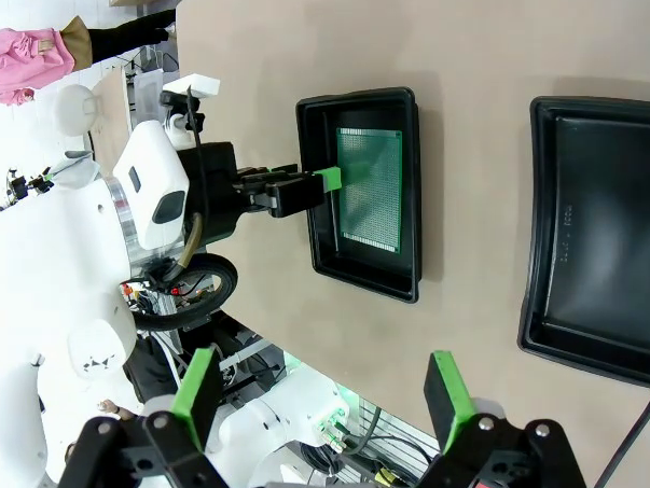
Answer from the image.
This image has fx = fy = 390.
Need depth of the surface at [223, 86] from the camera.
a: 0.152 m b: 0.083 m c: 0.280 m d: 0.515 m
d
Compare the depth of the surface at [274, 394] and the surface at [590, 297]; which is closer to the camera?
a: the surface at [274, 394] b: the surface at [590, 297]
b
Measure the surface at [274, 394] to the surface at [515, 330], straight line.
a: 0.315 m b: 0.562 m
b
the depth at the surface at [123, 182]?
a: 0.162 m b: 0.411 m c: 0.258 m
c
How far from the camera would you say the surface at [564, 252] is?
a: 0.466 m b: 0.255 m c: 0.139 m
b
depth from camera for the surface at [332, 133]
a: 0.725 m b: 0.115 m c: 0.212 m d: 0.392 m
d
